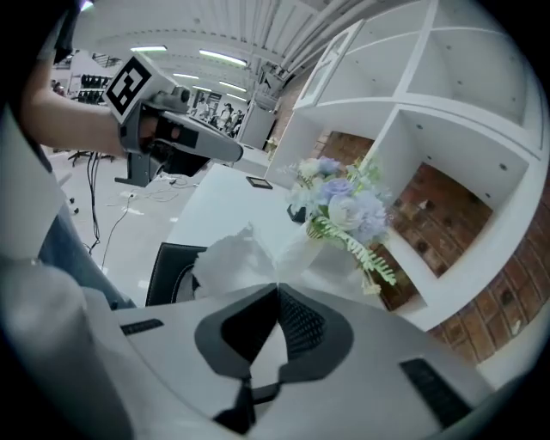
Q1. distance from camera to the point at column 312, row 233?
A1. around 22.4 cm

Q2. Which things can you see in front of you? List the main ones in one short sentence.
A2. I can see a bunch of flowers, a white table, white shelves, a brick wall, a person's arm holding a device, cables on the floor and ceiling lights.

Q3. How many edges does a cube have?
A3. A cube has twelve edges.

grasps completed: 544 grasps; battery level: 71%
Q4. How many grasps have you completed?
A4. 544 grasps

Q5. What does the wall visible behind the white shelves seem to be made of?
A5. Reddish-brown brick

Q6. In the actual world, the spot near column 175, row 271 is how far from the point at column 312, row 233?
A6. around 22.5 cm

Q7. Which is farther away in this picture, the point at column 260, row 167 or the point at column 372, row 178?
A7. the point at column 260, row 167

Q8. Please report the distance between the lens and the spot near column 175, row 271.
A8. around 15.0 cm

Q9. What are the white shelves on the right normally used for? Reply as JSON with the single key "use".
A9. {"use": "storing or displaying things"}

